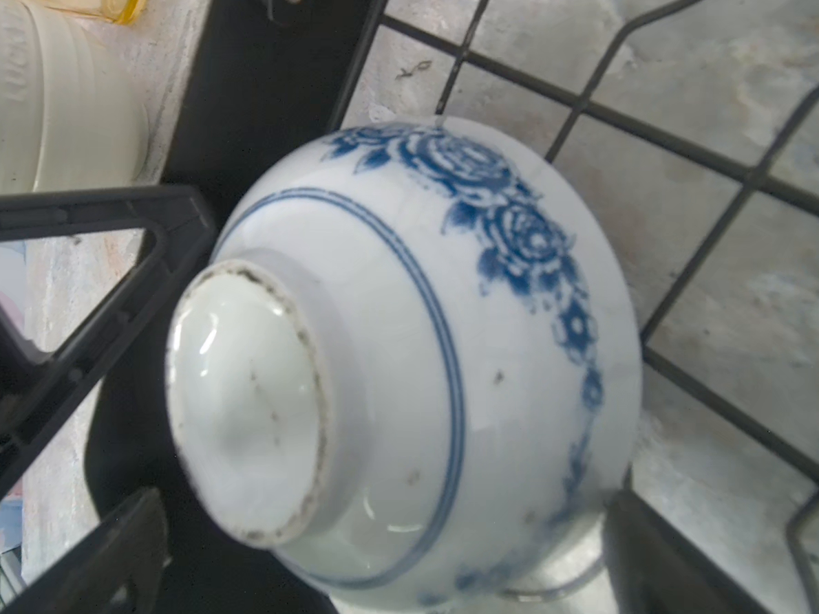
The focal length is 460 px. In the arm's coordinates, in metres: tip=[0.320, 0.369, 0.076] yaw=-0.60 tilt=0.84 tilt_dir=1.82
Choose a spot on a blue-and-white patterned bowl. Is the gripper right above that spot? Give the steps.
Blue-and-white patterned bowl: pixel (482, 345)
Spot straight below the gripper: (505, 438)
Offset right in the picture ≈ 0.022 m (measured in the arm's xy plane; from this camera angle, the point appears left of the landing spot)
Offset up in the picture ≈ 0.035 m
Picture right, in the arm's axes = (cos(yaw), sin(yaw)) = (cos(-0.60), sin(-0.60)) = (0.825, -0.565)
Picture up, in the arm's axes = (-sin(yaw), cos(yaw)) = (0.565, 0.825)
Move = offset right · picture right + offset up · picture up = 0.022 · (0.825, -0.565) + 0.035 · (0.565, 0.825) = (0.038, 0.016) m
Target = tip + move = (0.320, 0.369) + (0.038, 0.016) = (0.358, 0.385) m
Length of the move = √(0.038² + 0.016²) = 0.041 m
Lined up (within 0.02 m)? 0.041 ≥ 0.02, so no
